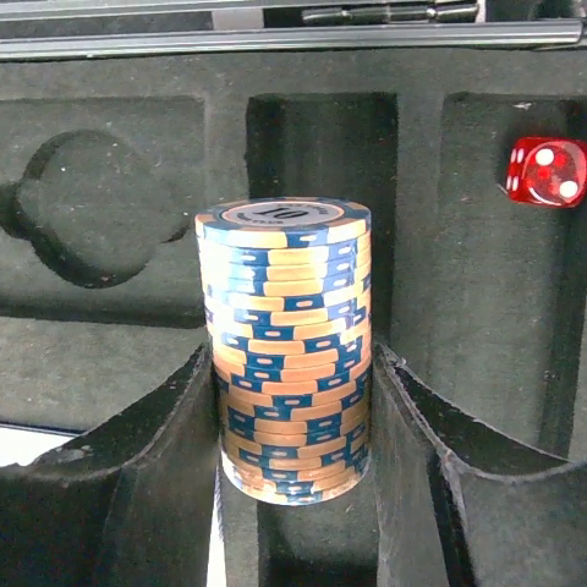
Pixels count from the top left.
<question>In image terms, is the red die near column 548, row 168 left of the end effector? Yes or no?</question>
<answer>no</answer>
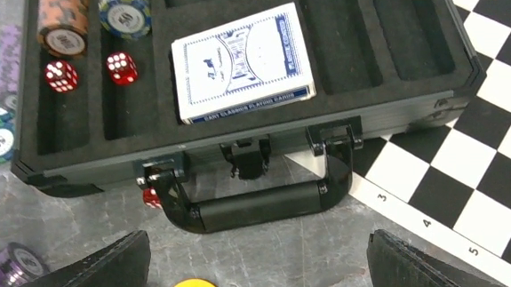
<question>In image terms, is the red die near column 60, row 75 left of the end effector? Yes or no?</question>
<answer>yes</answer>
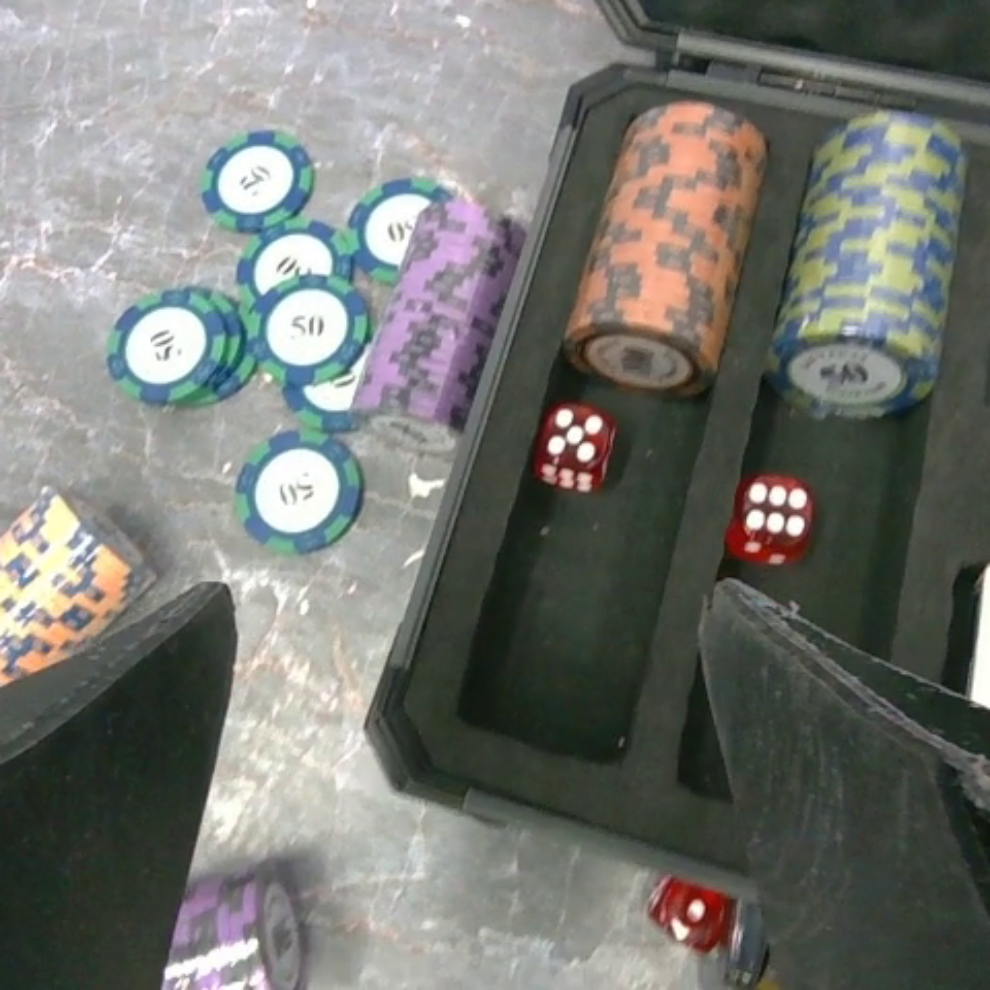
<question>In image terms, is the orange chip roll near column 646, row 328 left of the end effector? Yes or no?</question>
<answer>no</answer>
